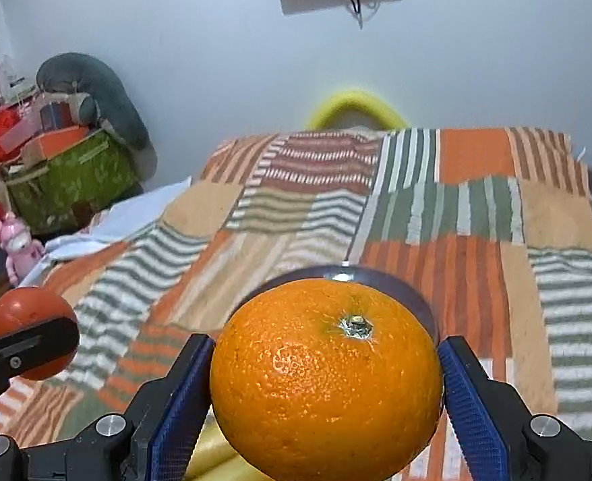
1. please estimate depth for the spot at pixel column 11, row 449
2.4 in
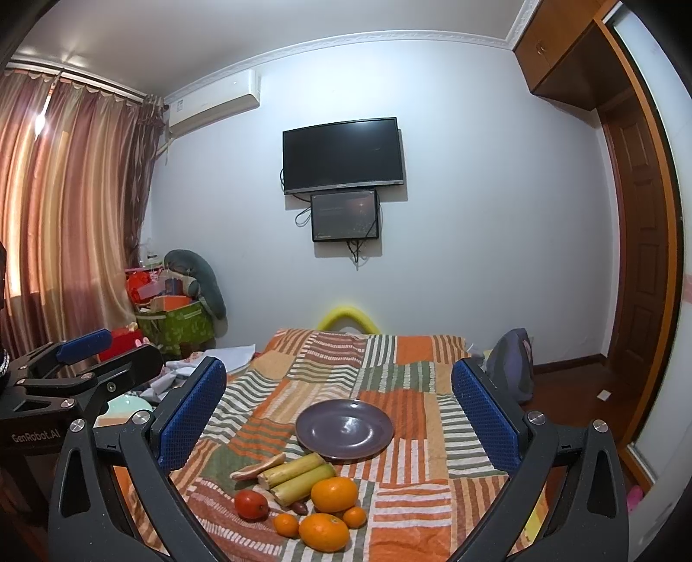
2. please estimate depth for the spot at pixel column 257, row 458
15.7 in
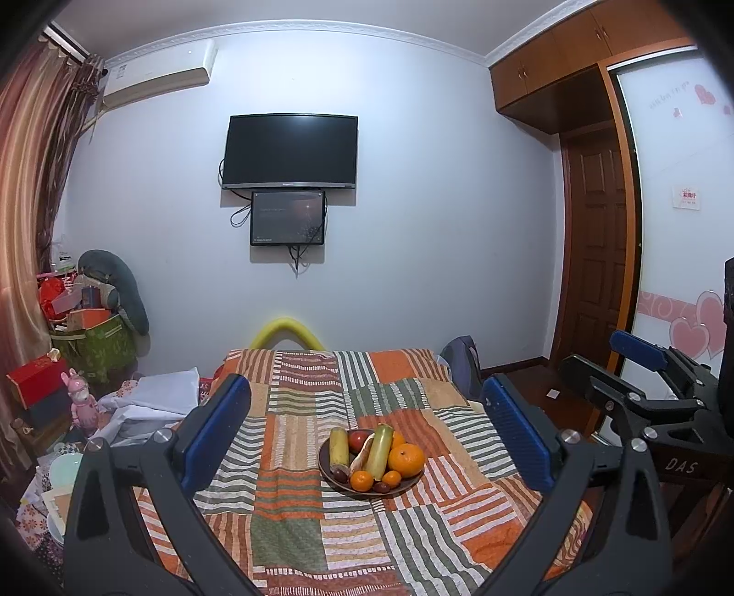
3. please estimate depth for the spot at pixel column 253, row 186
51.4 in
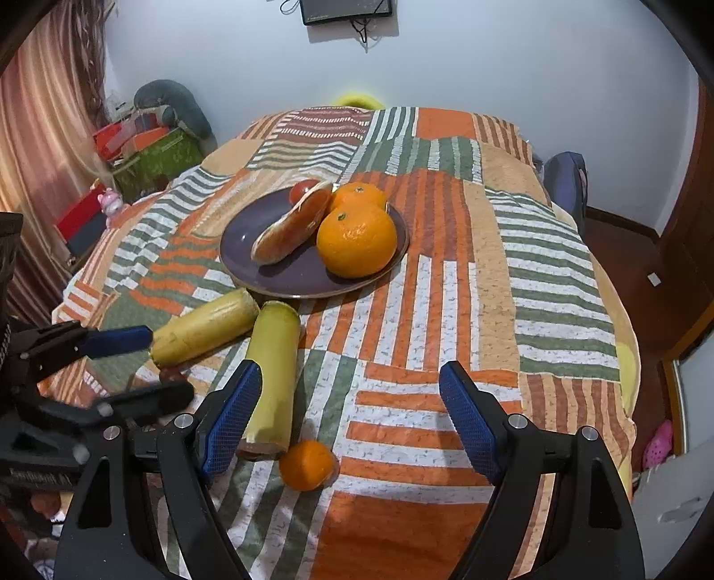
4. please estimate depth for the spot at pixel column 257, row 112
47.3 in
